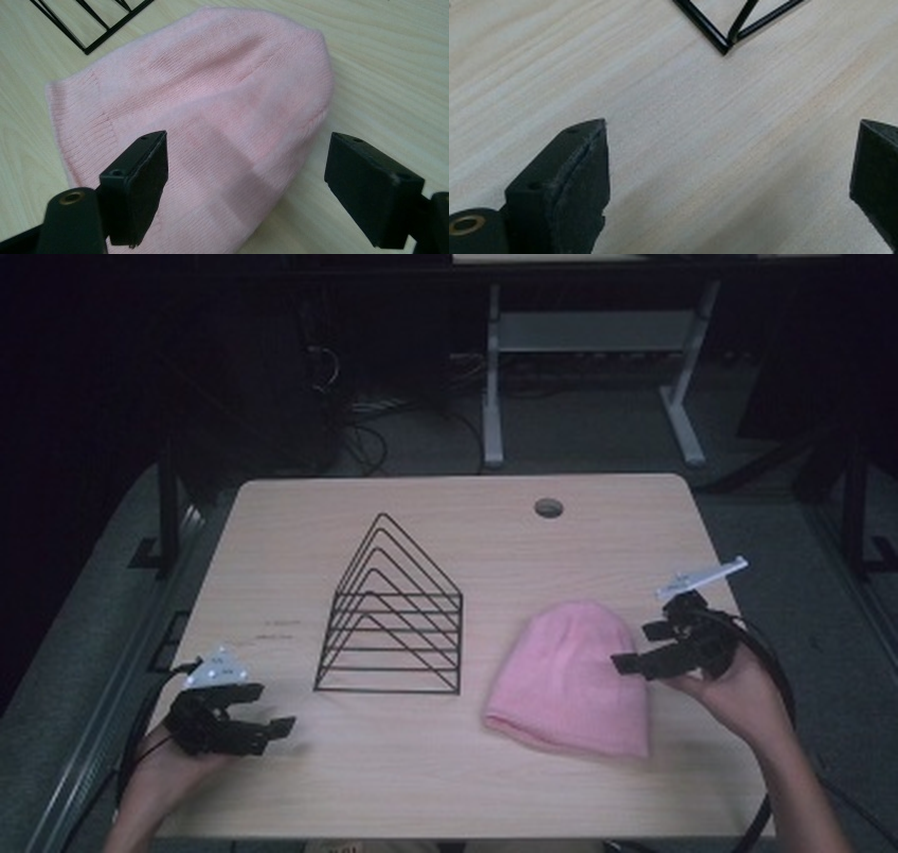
### Say the depth of the rack near (725, 43). Measure in inches. Round it.
About 6 inches.

### How far from the spot at (839, 102) is the rack near (725, 43), in inches? Round it.
About 2 inches.

### The spot at (605, 183) or the spot at (581, 62): which one is nearer the camera?
The spot at (605, 183).

### Tell me the distance between the spot at (744, 192) and the spot at (605, 183). Measure in inches. Round it.
About 2 inches.

### Give the depth of the spot at (744, 192) relative to the camera. Measure in inches. Round it.
About 5 inches.

